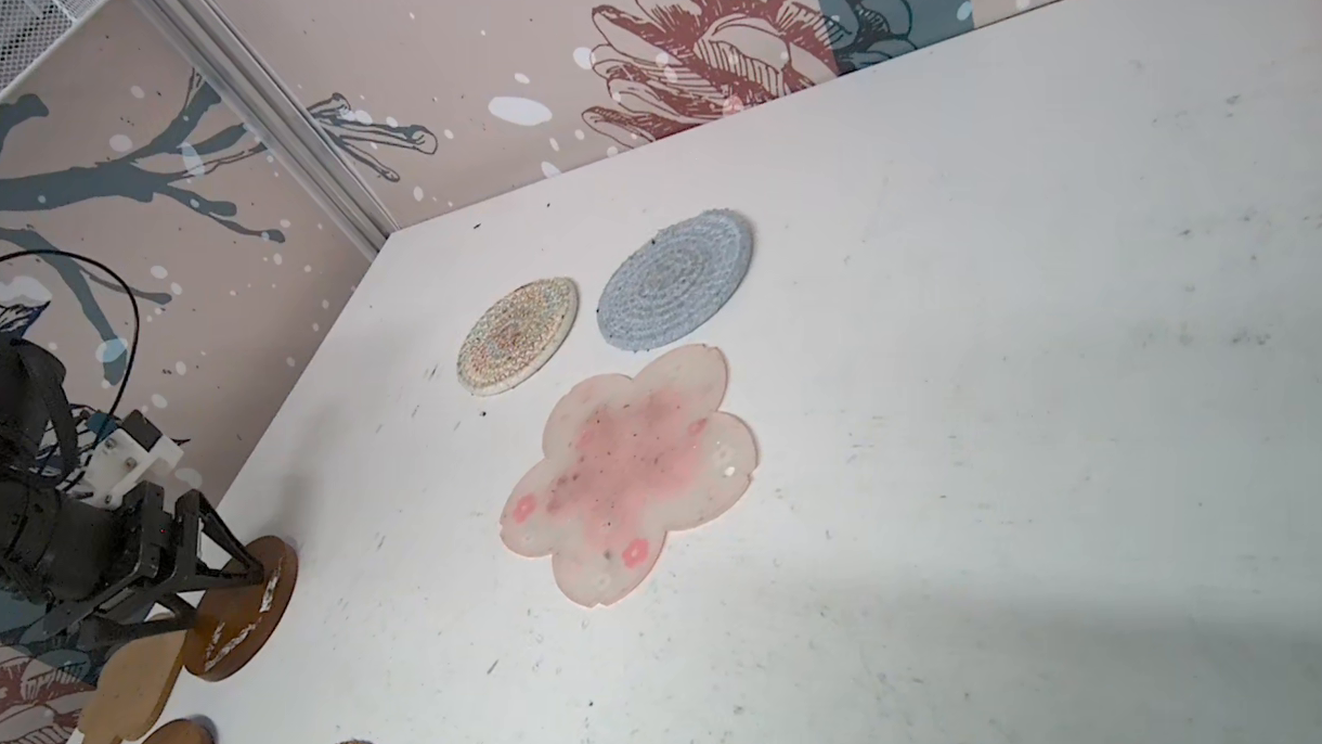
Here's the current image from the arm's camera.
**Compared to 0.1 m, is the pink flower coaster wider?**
Yes

